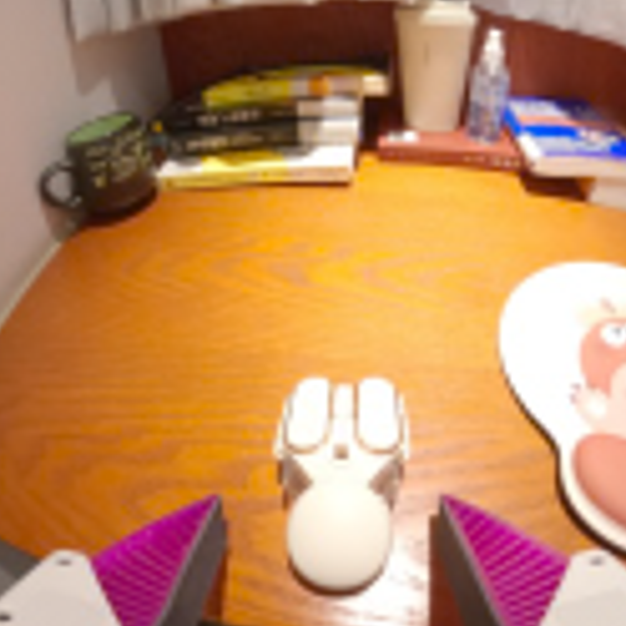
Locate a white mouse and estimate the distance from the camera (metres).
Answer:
(345,477), 0.183 metres

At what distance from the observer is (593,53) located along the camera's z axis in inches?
17.34

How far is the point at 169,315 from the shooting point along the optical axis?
1.038ft

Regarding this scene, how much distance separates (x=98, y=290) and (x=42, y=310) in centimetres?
5.7

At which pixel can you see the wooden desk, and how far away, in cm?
(214,325), 30.4 cm

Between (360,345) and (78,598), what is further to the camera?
(360,345)

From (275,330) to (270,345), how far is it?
0.01 m

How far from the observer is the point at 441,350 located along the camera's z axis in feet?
0.89

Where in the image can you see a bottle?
[492,93]

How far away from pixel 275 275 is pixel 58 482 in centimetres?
21.6

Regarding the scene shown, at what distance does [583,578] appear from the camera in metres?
0.08

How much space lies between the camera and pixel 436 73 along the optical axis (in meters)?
0.42

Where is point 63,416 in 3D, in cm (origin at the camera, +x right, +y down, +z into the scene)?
(-16.7, 6.7, 25.5)

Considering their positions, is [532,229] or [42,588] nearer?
[42,588]

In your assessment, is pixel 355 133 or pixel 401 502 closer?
pixel 401 502

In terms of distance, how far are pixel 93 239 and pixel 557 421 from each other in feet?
1.42

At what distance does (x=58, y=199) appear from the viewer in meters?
0.38

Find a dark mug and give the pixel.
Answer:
(103, 164)

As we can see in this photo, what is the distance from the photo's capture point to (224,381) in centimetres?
26.9

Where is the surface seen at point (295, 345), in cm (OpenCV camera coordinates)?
(-1.1, 2.1, 28.5)

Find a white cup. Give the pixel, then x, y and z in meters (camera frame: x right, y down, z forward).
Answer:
[436, 63], at (0.131, -0.272, 0.409)

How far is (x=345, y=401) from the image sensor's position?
219 millimetres
